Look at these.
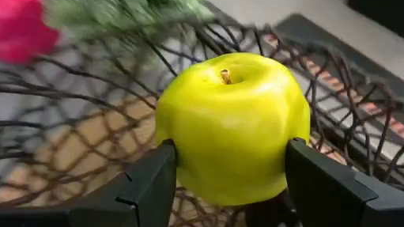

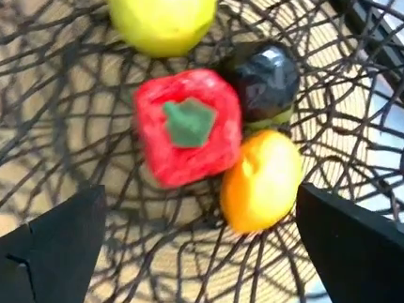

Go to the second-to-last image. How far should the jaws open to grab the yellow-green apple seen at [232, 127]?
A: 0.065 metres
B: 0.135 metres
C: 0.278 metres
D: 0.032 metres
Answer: A
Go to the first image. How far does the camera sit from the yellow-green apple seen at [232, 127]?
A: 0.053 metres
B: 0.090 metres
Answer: B
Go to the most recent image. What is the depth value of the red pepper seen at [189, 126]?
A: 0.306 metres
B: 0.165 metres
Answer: B
